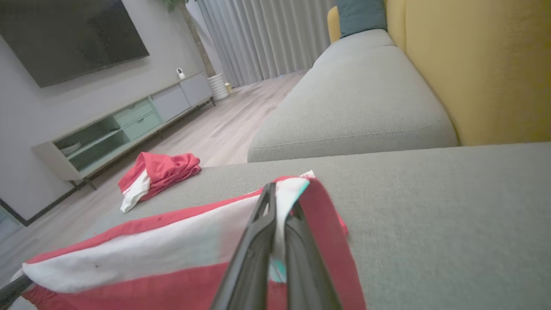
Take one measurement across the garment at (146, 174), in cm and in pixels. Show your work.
Actual span: about 19.1 cm
Edges: (120, 189), (185, 153)
Span in the image = sqrt((185 - 120)^2 + (189 - 153)^2) = 74 px
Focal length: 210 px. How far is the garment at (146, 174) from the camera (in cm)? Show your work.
Depth = focal length * actual span / span in the image = 210 * 19.1 / 74 = 54.2 cm
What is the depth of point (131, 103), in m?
2.064
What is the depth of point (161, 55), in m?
2.782
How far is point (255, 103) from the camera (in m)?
2.537
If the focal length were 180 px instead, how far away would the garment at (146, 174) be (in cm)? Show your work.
Depth = focal length * actual span / span in the image = 180 * 19.1 / 74 = 46.5 cm
